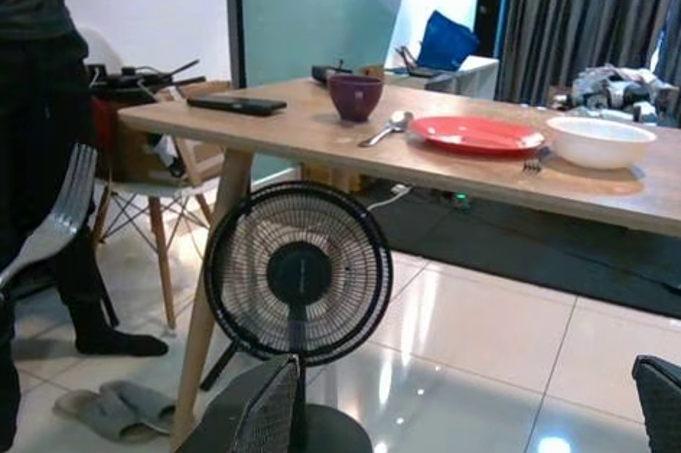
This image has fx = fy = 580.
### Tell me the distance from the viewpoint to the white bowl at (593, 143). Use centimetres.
~81.0 cm

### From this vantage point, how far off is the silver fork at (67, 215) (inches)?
~44.9 in

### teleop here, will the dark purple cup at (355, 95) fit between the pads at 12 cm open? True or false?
true

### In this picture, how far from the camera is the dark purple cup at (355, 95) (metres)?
~0.926 m

